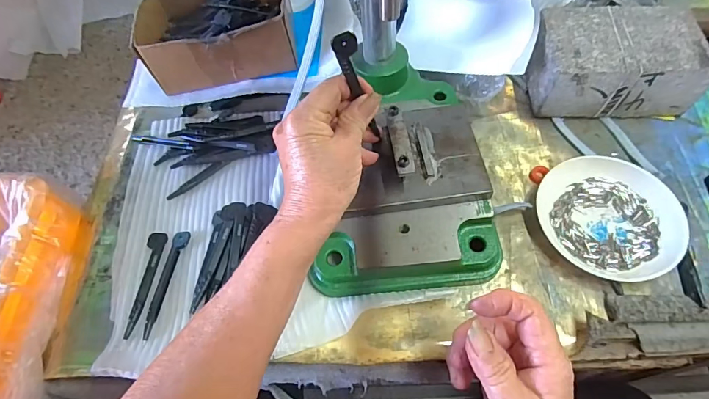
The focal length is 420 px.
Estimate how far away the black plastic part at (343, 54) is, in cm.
30.7
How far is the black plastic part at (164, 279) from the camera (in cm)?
37.0
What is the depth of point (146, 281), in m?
0.371
